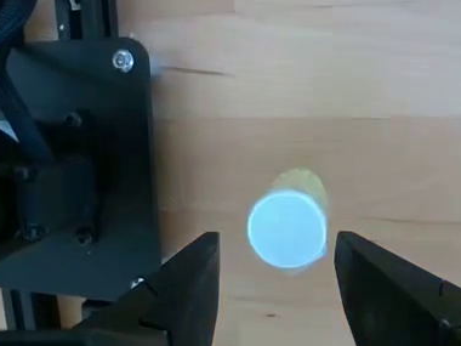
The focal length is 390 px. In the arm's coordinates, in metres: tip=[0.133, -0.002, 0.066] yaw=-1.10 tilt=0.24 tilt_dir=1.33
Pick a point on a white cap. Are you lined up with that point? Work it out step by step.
White cap: pixel (289, 228)
Where the gripper would land: (282, 228)
Offset right in the image ≈ 0.002 m
Offset up in the image ≈ 0.000 m
Image right, in the arm's axes = (cos(yaw), sin(yaw)) = (cos(-1.10), sin(-1.10)) = (0.454, -0.891)
Image up, in the arm's axes = (-sin(yaw), cos(yaw)) = (0.891, 0.454)
Move = offset right · image right + offset up · image up = 0.002 · (0.454, -0.891) + 0.000 · (0.891, 0.454) = (0.001, -0.002) m
Goal = tip + move = (0.133, -0.002) + (0.001, -0.002) = (0.134, -0.004) m
Length of the move = √(0.001² + (-0.002)²) = 0.002 m
Lined up (within 0.02 m)? 0.002 < 0.02, so yes
